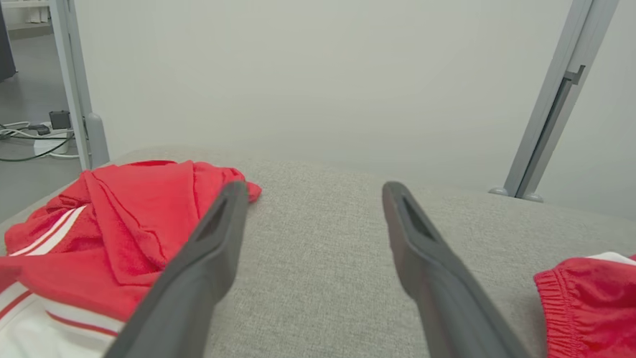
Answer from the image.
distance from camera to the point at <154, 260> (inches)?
around 8.9 inches
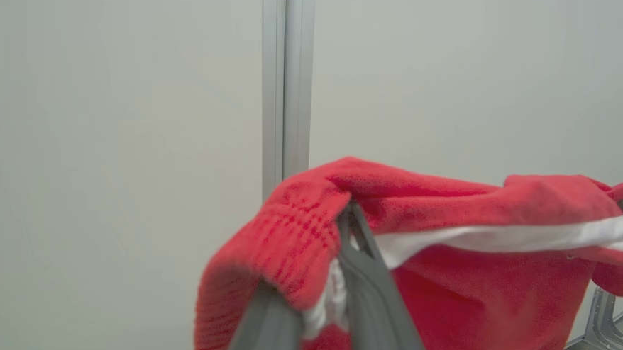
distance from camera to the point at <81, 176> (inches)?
around 14.9 inches
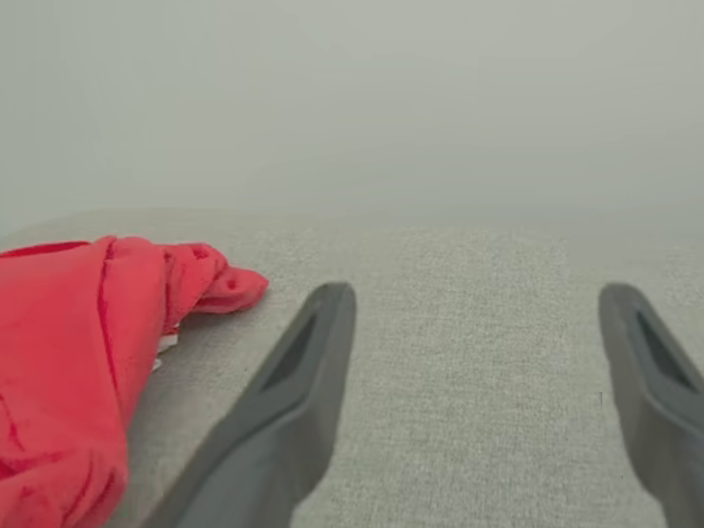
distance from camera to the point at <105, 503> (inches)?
around 7.8 inches
